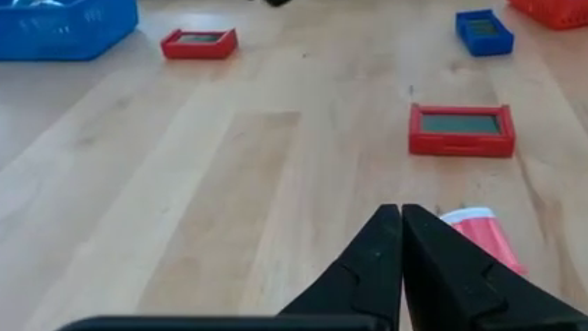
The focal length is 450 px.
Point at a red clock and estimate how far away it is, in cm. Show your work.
Position in the image: (451, 130)
Opposite edges: (409, 129), (513, 131)
Apparent size = sqrt((513 - 409)^2 + (131 - 129)^2) = 104 px
Physical size ≈ 6.0 cm
Distance from the camera = focal length * physical size / apparent size = 450 * 6.0 / 104 = 26.0 cm
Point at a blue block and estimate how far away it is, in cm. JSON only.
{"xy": [488, 39], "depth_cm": 36.8}
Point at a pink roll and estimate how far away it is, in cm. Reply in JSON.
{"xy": [472, 221], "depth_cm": 19.0}
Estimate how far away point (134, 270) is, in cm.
21.8
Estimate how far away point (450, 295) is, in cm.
6.6
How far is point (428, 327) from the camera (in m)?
0.080
